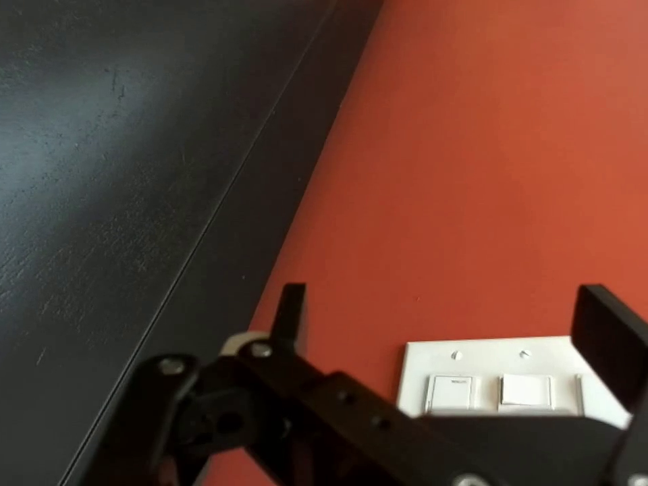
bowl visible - N
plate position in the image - 488,354
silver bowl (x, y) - not in frame
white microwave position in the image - not in frame
